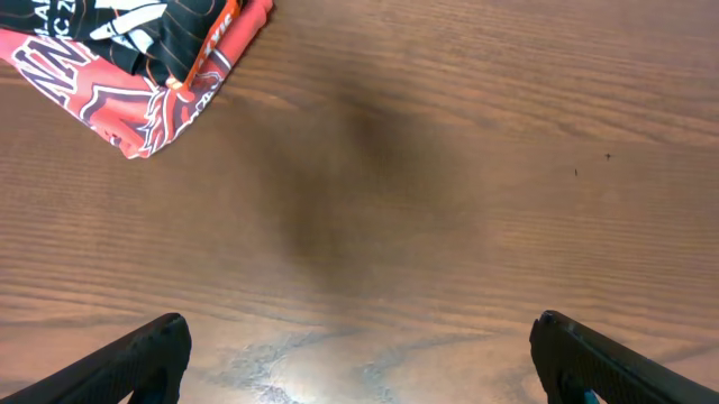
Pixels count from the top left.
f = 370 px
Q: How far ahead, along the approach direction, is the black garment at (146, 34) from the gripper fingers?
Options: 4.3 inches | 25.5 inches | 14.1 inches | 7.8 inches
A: 7.8 inches
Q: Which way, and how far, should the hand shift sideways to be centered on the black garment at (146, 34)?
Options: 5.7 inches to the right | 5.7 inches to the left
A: 5.7 inches to the left
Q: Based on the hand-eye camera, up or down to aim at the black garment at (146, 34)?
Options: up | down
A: up
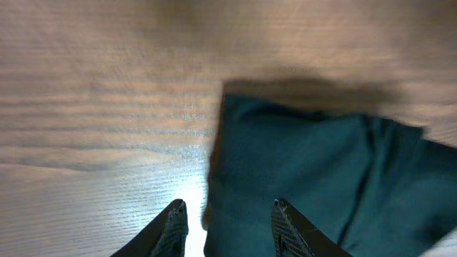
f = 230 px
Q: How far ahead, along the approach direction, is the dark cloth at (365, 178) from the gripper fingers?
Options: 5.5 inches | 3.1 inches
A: 3.1 inches
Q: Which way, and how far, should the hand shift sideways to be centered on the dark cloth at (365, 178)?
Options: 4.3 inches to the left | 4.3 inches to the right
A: 4.3 inches to the right
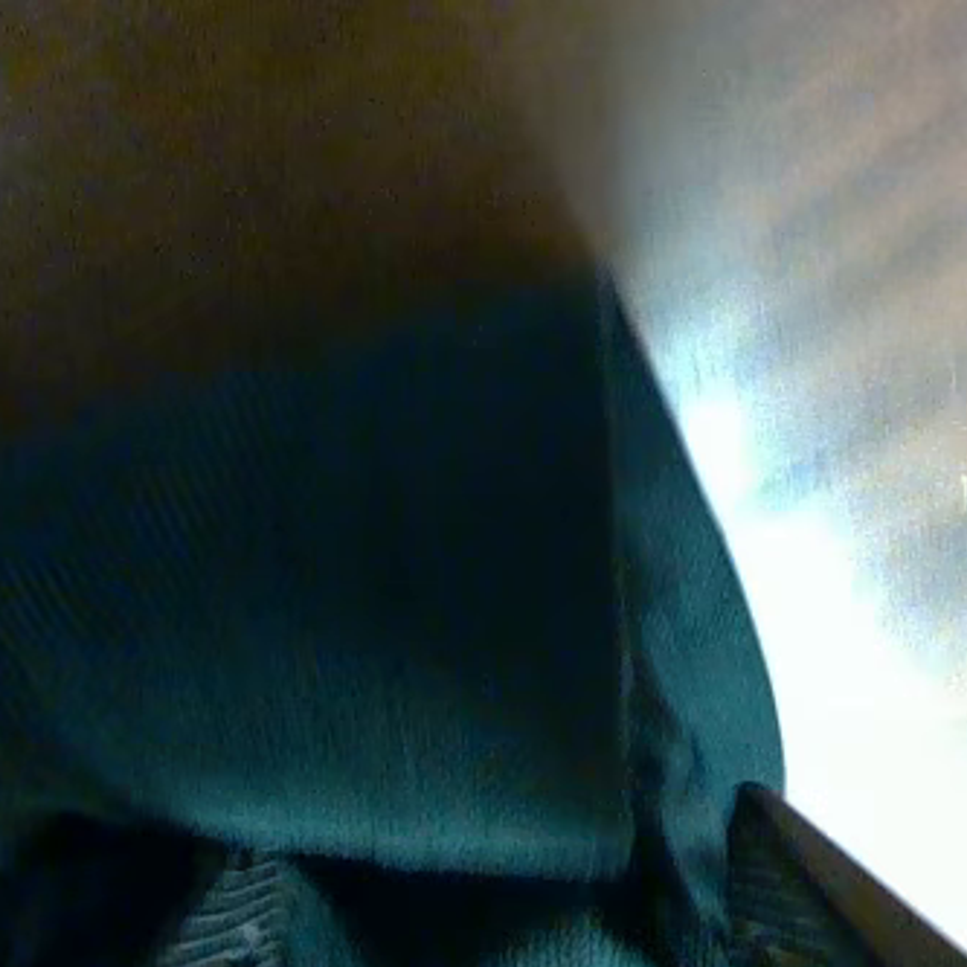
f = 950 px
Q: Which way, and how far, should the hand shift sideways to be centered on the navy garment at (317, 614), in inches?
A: 0.6 inches to the left.
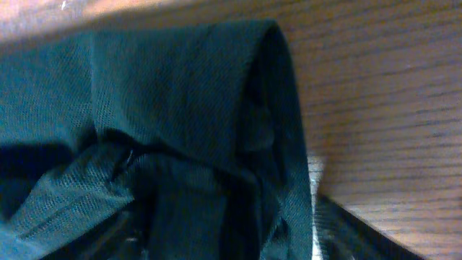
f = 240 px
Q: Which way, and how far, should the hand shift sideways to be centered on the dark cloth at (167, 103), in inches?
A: 0.8 inches to the left.
